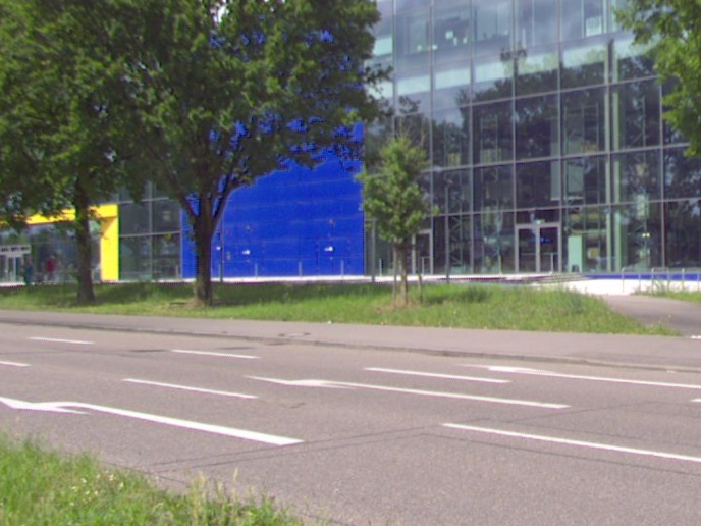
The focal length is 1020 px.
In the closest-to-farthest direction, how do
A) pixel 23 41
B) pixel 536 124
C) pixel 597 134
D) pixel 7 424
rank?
pixel 7 424
pixel 23 41
pixel 597 134
pixel 536 124

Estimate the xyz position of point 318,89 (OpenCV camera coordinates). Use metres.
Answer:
(-0.95, -5.60, 34.38)

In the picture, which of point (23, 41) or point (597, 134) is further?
point (597, 134)

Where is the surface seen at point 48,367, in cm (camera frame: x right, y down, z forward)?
(-454, 156, 1677)

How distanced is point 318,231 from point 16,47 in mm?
25823

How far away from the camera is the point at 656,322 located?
22.7 metres

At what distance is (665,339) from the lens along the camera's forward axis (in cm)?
1951

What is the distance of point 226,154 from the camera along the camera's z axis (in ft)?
113

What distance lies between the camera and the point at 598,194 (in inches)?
2195

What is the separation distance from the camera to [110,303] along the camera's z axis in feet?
145

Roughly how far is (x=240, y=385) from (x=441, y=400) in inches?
119

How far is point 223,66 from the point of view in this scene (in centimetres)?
3772

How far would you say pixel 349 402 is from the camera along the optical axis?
11389 mm

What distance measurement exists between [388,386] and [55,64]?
25.1m

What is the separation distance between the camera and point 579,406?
1068 cm

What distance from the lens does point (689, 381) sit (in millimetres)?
14134

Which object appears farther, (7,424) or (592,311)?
(592,311)

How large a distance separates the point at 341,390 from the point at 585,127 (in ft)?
151

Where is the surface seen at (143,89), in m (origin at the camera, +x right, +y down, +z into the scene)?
(-7.35, -6.15, 38.89)

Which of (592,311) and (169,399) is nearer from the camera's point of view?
(169,399)

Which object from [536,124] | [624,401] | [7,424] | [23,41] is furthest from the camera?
[536,124]

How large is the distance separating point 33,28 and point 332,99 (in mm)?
9982

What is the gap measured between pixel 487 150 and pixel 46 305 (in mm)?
27911
